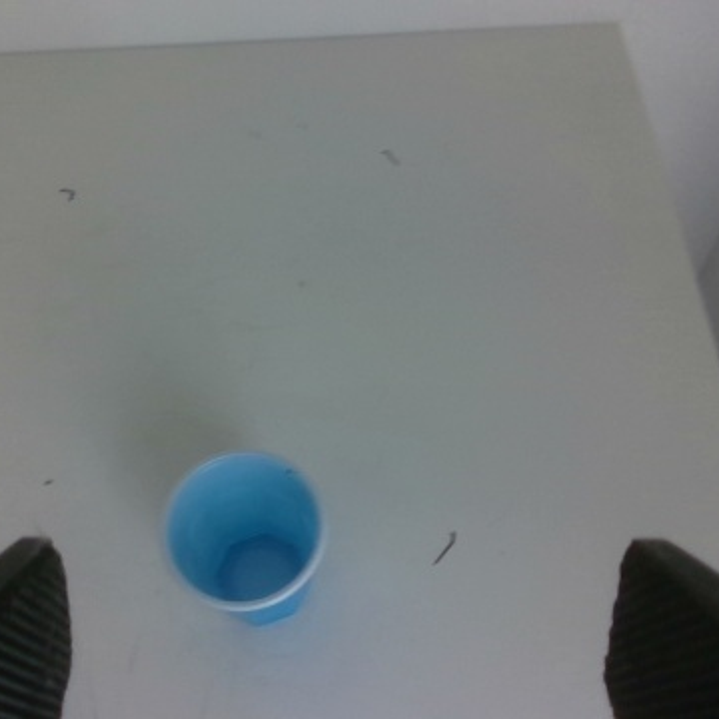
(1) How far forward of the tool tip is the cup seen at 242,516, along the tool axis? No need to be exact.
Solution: Roughly 29cm.
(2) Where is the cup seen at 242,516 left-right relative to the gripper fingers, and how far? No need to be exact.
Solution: Left: 3cm.
